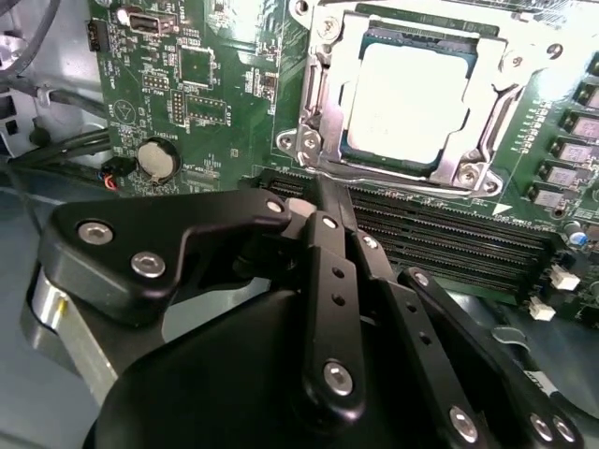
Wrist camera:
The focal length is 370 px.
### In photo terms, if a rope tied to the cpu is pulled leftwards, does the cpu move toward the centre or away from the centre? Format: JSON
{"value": "toward the centre"}

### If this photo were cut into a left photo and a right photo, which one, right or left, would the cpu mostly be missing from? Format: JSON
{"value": "left"}

